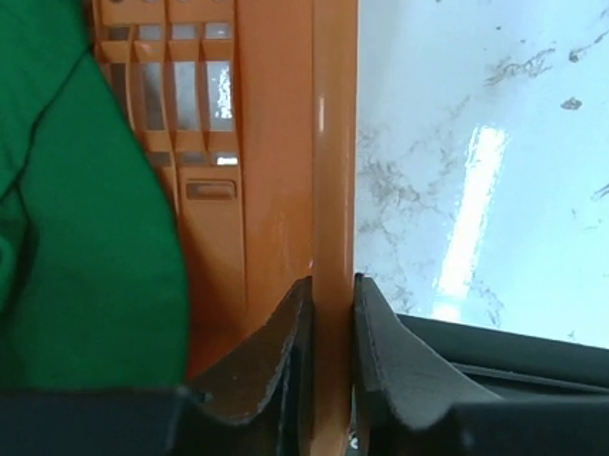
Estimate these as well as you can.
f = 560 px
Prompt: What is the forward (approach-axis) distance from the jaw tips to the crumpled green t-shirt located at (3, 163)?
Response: 3.9 inches.

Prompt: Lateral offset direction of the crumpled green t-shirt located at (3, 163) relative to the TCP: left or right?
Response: Left.

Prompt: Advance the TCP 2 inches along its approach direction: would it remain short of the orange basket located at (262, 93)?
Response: Yes.

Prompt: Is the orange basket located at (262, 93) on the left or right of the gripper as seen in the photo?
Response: Left.

